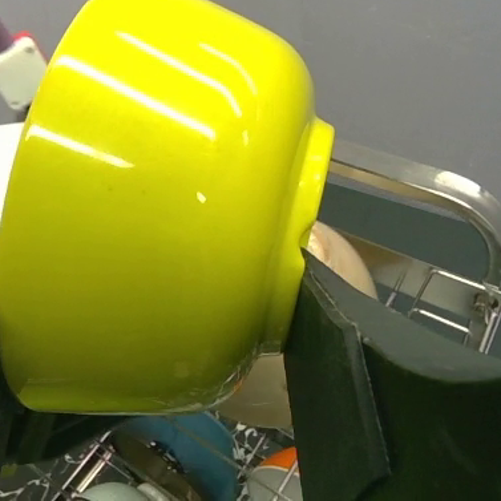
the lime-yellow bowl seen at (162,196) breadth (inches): 2.3
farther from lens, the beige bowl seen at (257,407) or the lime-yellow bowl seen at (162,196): beige bowl
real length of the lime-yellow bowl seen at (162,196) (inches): 3.4
